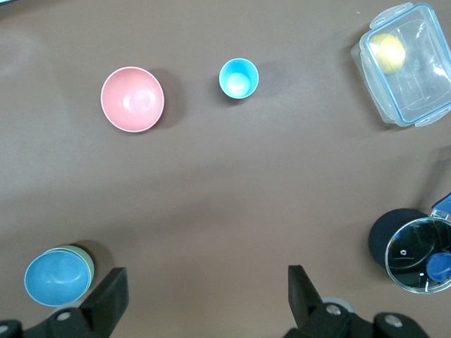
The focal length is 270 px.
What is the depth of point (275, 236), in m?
0.660
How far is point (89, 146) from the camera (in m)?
0.645
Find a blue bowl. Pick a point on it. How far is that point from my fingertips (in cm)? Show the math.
Where the fingertips would meet: at (209, 269), depth ≈ 16.4 cm
Blue bowl: at (238, 75), depth ≈ 60.3 cm
Forward = object depth − fingertip depth = 60.3 − 16.4 = 43.9 cm
Right of the fingertips ≈ 3.6 cm
Down from the fingertips ≈ -26.9 cm
Total distance = √(forward² + right² + down²) = √(43.9² + 3.6² + (-26.9)²) = 51.6 cm
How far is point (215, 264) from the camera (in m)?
0.677
